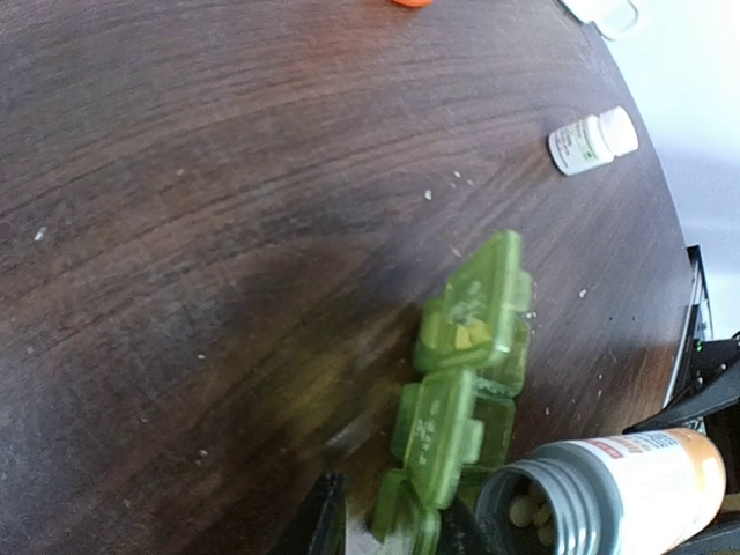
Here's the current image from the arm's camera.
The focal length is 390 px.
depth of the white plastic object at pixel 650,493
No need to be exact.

about 86 millimetres

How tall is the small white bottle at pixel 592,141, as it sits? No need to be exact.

about 49 millimetres

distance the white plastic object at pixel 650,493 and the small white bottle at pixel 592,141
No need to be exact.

about 180 millimetres

